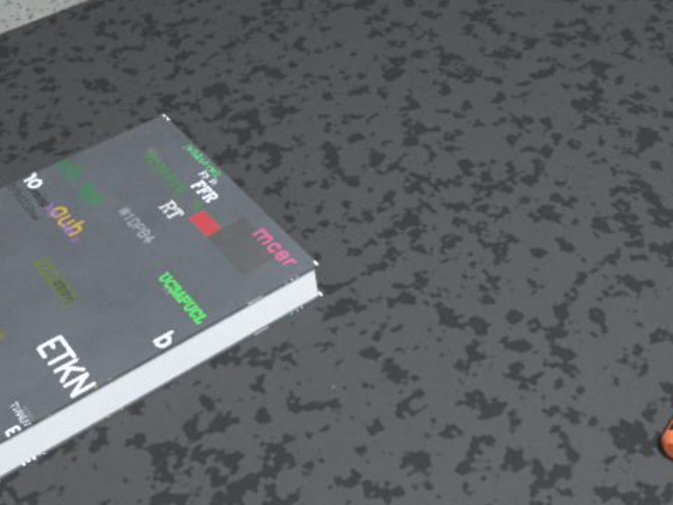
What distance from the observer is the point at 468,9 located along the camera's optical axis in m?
0.712

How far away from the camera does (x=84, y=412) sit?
1.576 feet

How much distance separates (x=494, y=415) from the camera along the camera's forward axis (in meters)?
0.471

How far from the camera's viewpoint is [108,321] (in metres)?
0.502

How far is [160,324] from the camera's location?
19.60 inches

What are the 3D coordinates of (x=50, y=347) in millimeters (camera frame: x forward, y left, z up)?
(494, 133, -44)

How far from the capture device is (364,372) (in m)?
0.496

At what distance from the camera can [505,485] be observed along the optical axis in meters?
0.444

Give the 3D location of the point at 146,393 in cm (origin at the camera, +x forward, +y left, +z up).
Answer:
(49.7, 8.9, -6.7)

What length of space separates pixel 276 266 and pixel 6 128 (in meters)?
0.237

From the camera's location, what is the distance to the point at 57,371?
483 millimetres

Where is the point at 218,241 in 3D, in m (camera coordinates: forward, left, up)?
(0.535, 0.060, 0.006)

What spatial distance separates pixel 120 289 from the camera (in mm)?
517

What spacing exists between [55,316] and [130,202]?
82 millimetres
